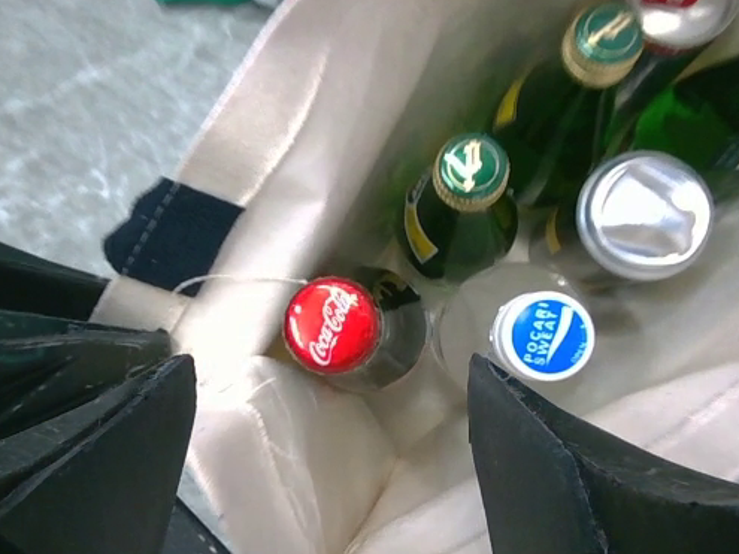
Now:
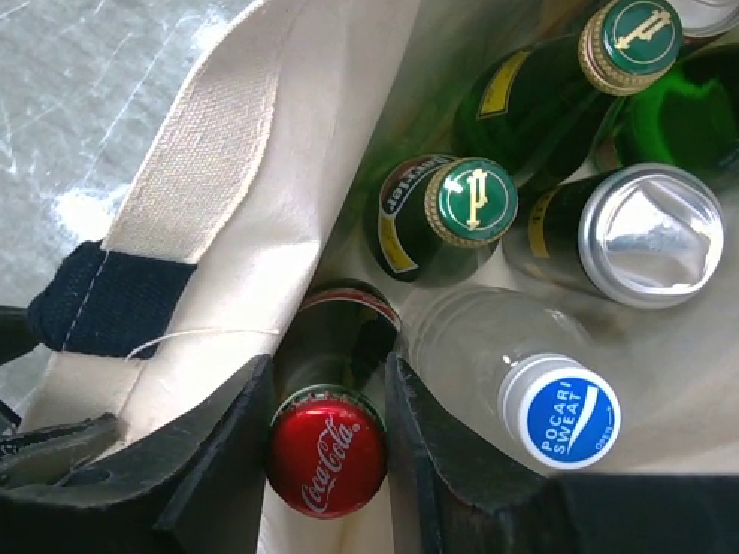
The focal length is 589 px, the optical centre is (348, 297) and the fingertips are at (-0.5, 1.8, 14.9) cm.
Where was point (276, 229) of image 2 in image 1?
[310, 183]
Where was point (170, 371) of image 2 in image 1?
[208, 311]
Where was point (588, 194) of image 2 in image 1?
[585, 180]
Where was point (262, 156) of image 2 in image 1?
[307, 113]
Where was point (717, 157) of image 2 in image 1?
[714, 157]
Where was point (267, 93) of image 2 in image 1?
[317, 65]
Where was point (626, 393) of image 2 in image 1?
[638, 362]
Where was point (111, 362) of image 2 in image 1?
[161, 293]
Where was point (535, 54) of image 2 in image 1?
[536, 67]
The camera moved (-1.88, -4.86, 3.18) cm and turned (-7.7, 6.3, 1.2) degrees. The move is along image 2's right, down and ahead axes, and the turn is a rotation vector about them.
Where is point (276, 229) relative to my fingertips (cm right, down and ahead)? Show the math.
Match in image 1: (310, 183)
Lens distortion: small
With the camera's turn undone = (310, 183) rotated by (7.7, -6.3, -1.2) degrees = (238, 97)
Shift in y = 97 - 229 = -132 px
Pixels from centre = 97 - 297 = -200 px
Depth = (focal length * move down - pixels from centre * move ahead) / shift = (589 * (-4.86) - (-200) * 3.18) / (-132) = (-2862.54 - (-636)) / (-132) = -2226.54 / (-132) = 16.9 cm
Right of the camera = (x - centre x) * depth / focal length = (276 - 348) * 16.9 / 589 = -2.1 cm
Down from the camera = (y - centre y) * depth / focal length = (229 - 297) * 16.9 / 589 = -2.0 cm
Offset = (right, down, depth) - fingertips = (-2.1, -2.0, 16.9) - (-0.5, 1.8, 14.9) = (-1.6, -3.8, 2.0) cm
Between the fingers? no
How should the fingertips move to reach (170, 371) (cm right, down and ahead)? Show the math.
Match in image 1: (208, 311)
Lens distortion: small
With the camera's turn undone = (208, 311) rotated by (7.7, -6.3, -1.2) degrees = (136, 234)
Shift in y = 234 - 371 = -137 px
Pixels from centre = 234 - 297 = -63 px
Depth = (focal length * move down - pixels from centre * move ahead) / shift = (589 * (-4.86) - (-63) * 3.18) / (-137) = (-2862.54 - (-200.34)) / (-137) = -2662.2 / (-137) = 19.4 cm
Right of the camera = (x - centre x) * depth / focal length = (170 - 348) * 19.4 / 589 = -5.9 cm
Down from the camera = (y - centre y) * depth / focal length = (371 - 297) * 19.4 / 589 = 2.4 cm
Offset = (right, down, depth) - fingertips = (-5.9, 2.4, 19.4) - (-0.5, 1.8, 14.9) = (-5.4, 0.6, 4.5) cm
Between the fingers? no
